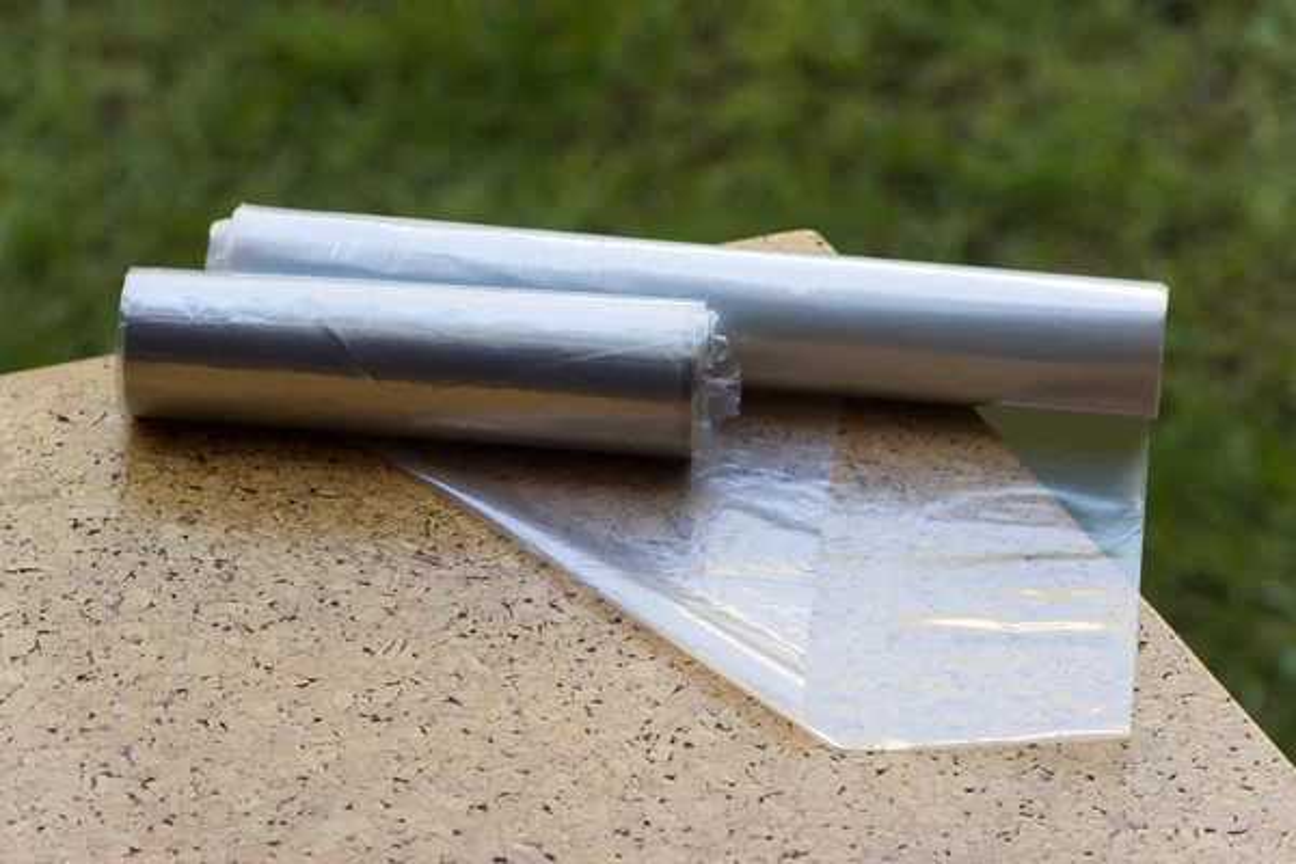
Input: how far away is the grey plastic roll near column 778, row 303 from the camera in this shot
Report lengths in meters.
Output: Roughly 0.745 meters
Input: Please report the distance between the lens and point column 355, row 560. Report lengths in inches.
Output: Roughly 27.0 inches
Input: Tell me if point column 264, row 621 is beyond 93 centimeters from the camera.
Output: No
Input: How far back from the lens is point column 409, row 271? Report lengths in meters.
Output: Roughly 0.756 meters
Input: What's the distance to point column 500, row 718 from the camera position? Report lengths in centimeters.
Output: Roughly 64.2 centimeters
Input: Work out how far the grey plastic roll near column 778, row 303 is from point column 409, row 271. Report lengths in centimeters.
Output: Roughly 11.6 centimeters
